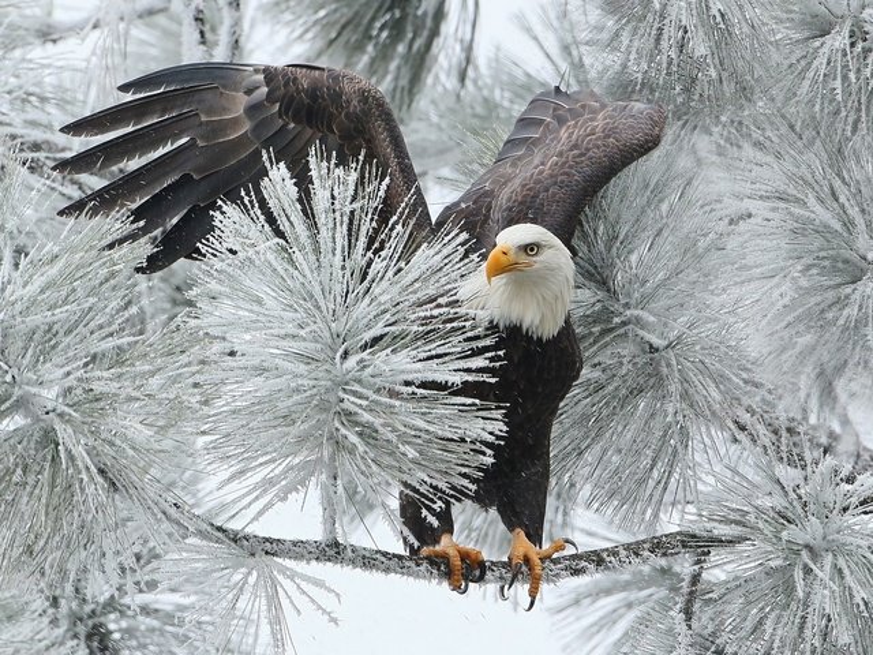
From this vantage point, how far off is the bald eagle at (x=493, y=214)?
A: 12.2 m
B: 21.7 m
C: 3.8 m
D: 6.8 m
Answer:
C
